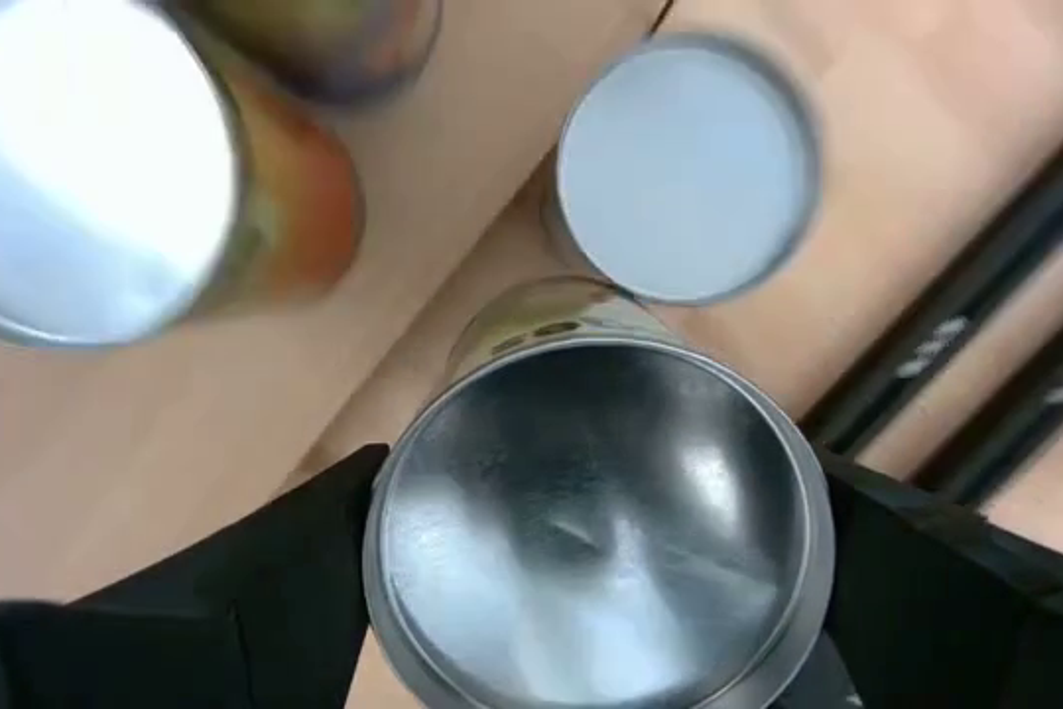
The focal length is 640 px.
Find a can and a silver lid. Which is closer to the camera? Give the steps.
Can: at (599, 530), depth ≈ 9.1 cm
Silver lid: at (689, 150), depth ≈ 15.9 cm
Compare the depths: 9.1 < 15.9
Closer: can
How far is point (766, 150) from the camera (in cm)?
16.0
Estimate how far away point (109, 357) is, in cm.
21.3
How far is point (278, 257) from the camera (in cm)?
14.4
